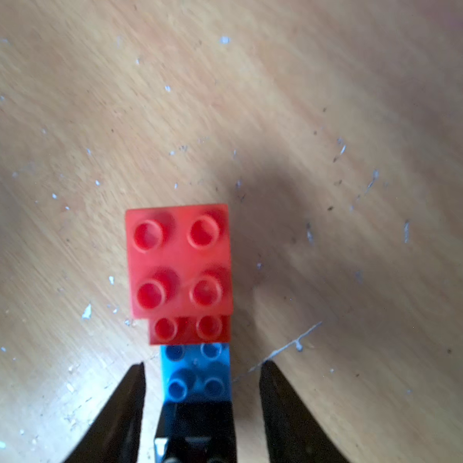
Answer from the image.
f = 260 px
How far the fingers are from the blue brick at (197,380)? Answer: I'd put it at 0.1 cm.
